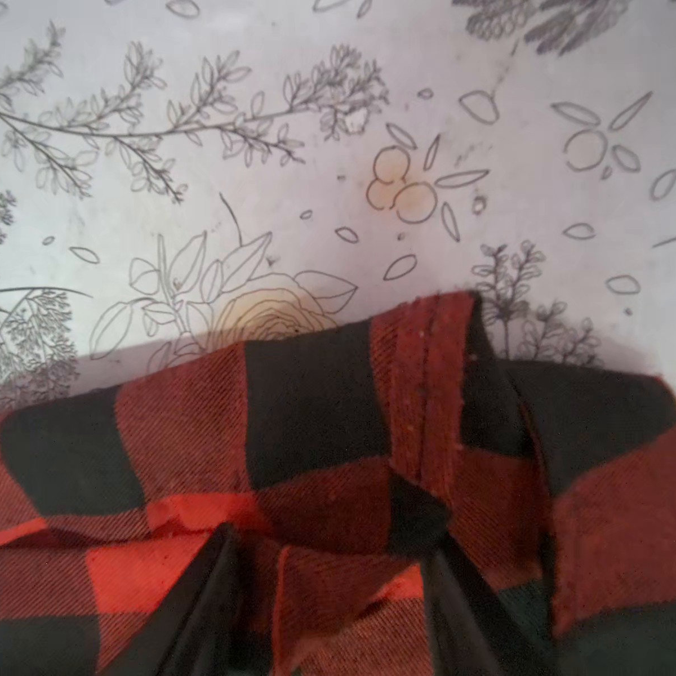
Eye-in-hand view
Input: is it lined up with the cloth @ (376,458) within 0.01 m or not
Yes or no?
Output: no
